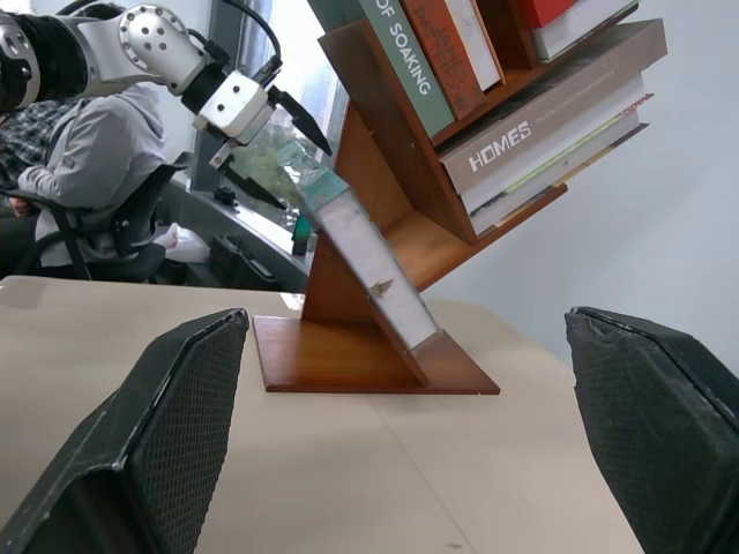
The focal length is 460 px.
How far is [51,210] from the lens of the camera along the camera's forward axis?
1.110 m

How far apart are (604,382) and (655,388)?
0.049 ft

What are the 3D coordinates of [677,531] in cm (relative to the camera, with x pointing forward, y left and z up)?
(6.5, -4.6, -3.7)

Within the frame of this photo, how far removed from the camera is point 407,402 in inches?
18.78

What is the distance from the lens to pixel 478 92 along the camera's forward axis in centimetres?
42.1

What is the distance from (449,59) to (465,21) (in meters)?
0.036

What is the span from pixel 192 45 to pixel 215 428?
399mm

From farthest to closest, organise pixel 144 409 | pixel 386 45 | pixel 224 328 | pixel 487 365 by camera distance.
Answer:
pixel 487 365 > pixel 386 45 > pixel 224 328 > pixel 144 409

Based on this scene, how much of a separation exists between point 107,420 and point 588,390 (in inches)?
3.35

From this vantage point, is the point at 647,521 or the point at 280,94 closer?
the point at 647,521

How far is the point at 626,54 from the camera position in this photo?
0.434m

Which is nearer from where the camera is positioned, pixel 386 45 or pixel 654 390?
pixel 654 390

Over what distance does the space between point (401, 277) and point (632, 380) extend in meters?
0.294

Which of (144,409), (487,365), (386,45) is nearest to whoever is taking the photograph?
(144,409)

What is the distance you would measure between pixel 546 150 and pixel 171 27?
14.37 inches

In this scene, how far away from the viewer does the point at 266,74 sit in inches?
15.64

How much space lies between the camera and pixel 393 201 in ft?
1.926

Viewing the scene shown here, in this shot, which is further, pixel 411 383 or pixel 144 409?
pixel 411 383

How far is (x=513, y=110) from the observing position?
43.4 centimetres

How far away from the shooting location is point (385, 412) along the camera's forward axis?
45.2 cm

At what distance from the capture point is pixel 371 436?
0.413m

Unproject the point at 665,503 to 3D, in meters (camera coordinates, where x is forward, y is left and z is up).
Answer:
(0.067, -0.046, -0.034)

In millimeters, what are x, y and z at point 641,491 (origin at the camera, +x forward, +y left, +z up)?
(73, -45, -35)
